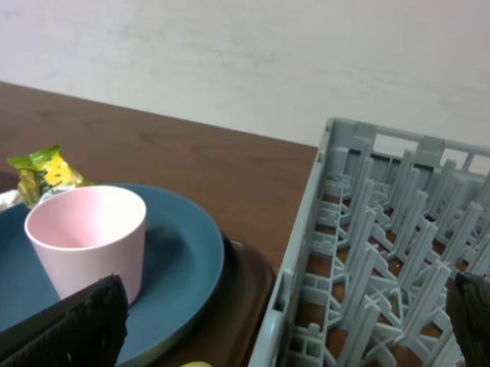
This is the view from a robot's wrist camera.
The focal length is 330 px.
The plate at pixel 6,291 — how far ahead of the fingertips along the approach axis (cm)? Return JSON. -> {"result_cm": 12.6}
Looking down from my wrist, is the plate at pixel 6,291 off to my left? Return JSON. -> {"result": true}
